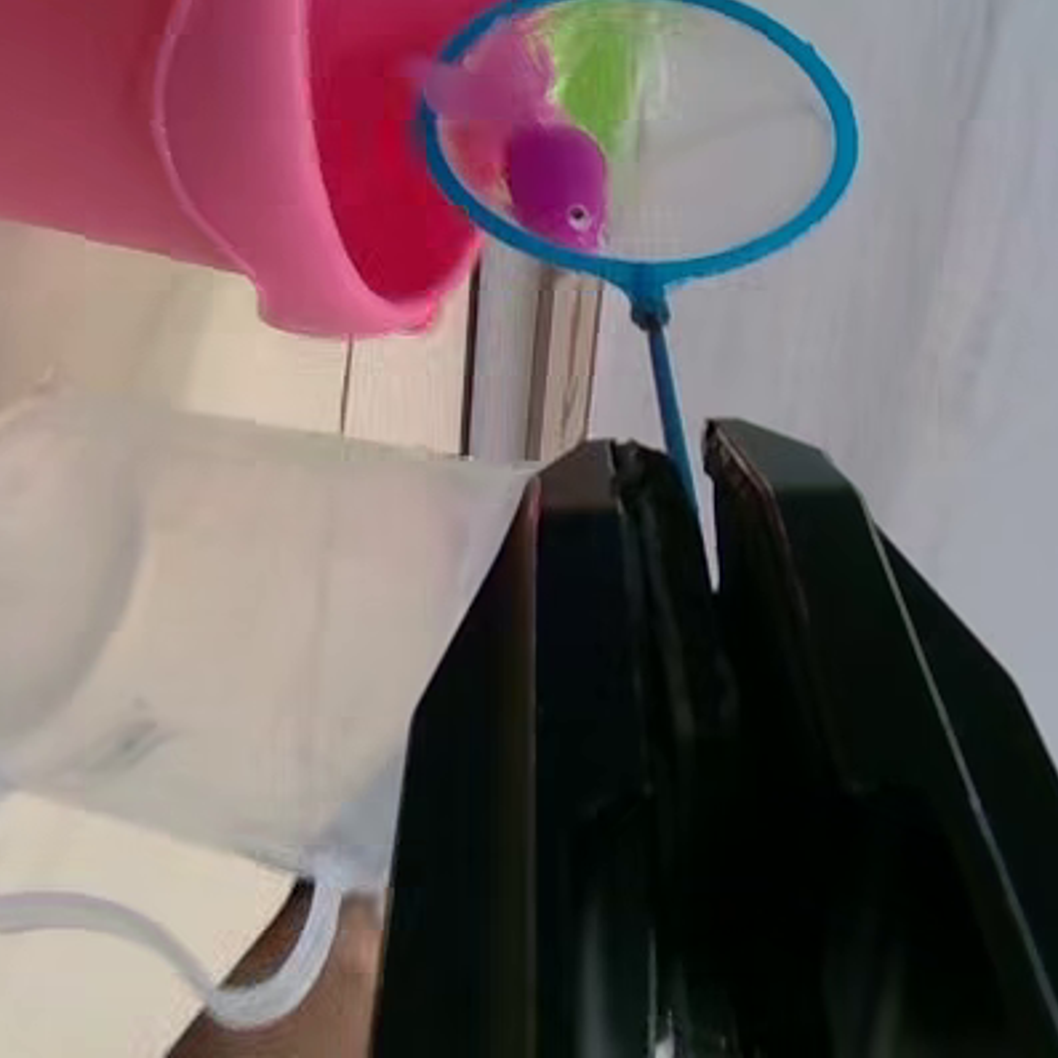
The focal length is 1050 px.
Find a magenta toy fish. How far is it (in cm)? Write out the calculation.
Location: (552, 177)
Edges: (471, 50), (585, 249)
Size in the image = √((585 − 471)² + (249 − 50)²) = 229 px
True size ≈ 3.6 cm
Depth = focal length × true size ÷ size in the image = 1050 × 3.6 ÷ 229 = 16.5 cm
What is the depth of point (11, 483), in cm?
22.6
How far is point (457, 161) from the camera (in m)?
0.166
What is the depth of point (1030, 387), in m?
0.616
